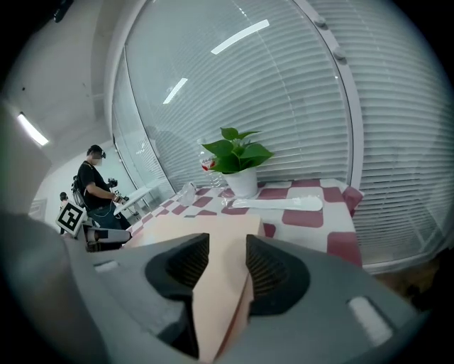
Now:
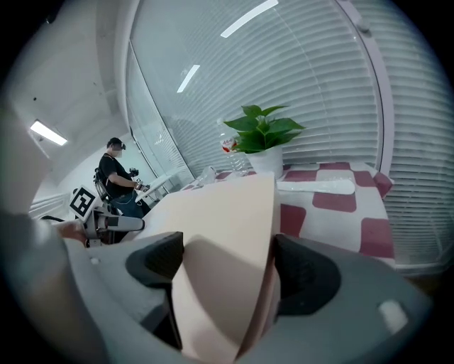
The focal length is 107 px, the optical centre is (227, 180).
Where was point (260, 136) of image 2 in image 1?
[235, 158]
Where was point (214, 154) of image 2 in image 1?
[194, 168]
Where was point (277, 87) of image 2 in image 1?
[254, 112]
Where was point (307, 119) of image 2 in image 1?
[281, 140]
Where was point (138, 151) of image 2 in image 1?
[119, 160]
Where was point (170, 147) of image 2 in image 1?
[151, 158]
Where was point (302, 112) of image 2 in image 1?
[277, 134]
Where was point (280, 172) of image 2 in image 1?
[254, 191]
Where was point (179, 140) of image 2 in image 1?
[159, 151]
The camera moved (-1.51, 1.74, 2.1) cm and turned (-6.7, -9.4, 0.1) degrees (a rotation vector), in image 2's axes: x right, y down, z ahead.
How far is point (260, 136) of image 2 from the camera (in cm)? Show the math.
Match in image 1: (235, 158)
Lens distortion: small
With the camera's turn undone = (235, 158) rotated by (6.7, 9.4, -0.1) degrees = (254, 144)
Disparity in y = 144 - 136 = 8 px, too small to triangulate
Depth ≈ 25.2 cm
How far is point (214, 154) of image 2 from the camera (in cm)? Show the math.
Match in image 1: (194, 168)
Lens distortion: small
With the camera's turn undone = (194, 168) rotated by (6.7, 9.4, -0.1) degrees = (212, 156)
Disparity in x = 212 - 214 = -2 px, too small to triangulate
Depth ≈ 59.3 cm
